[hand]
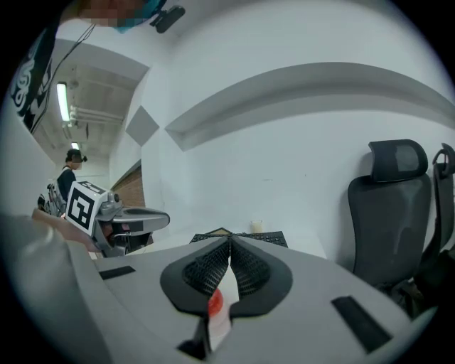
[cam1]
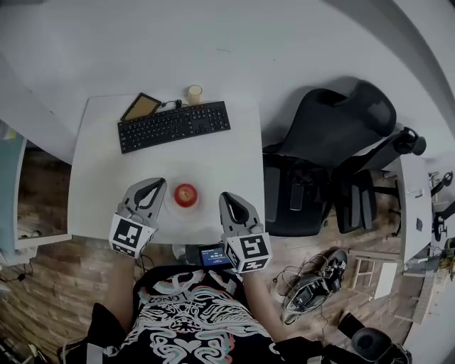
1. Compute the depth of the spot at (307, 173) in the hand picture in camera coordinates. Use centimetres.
around 42.6 centimeters
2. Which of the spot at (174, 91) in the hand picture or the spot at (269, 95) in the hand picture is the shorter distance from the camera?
the spot at (269, 95) in the hand picture
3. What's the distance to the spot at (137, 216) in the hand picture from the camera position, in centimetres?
around 15.2 centimeters
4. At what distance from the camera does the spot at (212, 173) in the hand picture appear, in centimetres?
around 67.2 centimeters
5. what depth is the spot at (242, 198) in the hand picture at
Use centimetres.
around 58.7 centimeters
